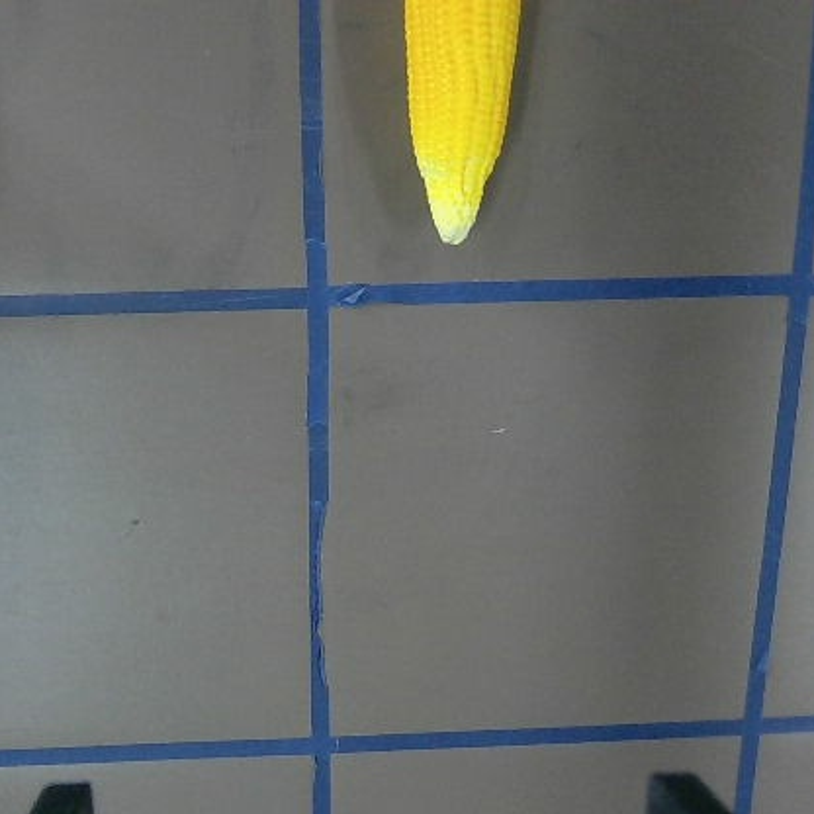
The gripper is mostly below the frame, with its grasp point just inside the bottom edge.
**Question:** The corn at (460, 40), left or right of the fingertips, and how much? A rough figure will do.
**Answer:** Right 2 in.

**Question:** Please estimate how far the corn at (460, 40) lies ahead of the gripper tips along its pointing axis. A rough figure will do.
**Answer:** Approx. 9 in.

